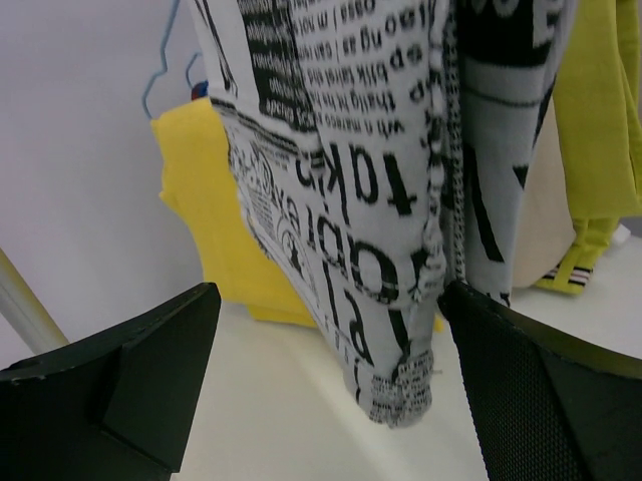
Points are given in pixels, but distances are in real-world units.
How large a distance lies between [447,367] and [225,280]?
10.07 inches

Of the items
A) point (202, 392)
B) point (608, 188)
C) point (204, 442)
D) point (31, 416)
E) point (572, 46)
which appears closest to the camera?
point (31, 416)

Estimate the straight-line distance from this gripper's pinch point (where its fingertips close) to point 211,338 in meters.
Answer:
0.047

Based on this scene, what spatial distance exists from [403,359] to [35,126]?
0.490 metres

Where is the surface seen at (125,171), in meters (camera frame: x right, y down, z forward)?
(-0.254, -0.088, 0.493)

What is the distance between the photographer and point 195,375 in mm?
127

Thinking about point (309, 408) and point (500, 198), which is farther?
point (309, 408)

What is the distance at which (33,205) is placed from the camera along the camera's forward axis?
457mm

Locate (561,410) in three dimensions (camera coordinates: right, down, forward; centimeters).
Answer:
(4.5, 3.2, 7.4)

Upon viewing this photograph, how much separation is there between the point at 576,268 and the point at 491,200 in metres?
0.365

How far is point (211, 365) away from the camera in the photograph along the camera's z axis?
456 mm

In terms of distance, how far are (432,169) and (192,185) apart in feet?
1.120

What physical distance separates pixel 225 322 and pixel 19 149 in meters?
0.306

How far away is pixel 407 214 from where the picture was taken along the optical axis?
0.108 metres

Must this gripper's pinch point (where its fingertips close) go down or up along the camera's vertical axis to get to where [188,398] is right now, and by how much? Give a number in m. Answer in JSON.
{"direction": "down", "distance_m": 0.029}

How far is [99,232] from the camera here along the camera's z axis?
0.505m

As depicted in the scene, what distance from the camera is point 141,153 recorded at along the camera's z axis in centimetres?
49.4

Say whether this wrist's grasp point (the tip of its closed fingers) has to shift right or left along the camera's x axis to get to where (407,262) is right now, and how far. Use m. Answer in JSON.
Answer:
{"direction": "right", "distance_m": 0.023}

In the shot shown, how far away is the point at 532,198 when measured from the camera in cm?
35.8

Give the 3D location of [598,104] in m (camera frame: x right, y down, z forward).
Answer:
(0.219, -0.110, 0.311)

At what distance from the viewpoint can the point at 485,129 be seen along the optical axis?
0.104 metres

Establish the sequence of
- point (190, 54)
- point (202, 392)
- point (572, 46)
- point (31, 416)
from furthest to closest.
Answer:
point (190, 54) → point (202, 392) → point (572, 46) → point (31, 416)

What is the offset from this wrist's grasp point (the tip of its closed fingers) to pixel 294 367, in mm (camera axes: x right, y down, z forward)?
(-35, 117, 273)

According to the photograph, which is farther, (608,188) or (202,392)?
(202,392)

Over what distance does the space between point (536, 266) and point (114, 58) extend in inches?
20.30

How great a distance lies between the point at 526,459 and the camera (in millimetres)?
88

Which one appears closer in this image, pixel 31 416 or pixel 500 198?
pixel 31 416
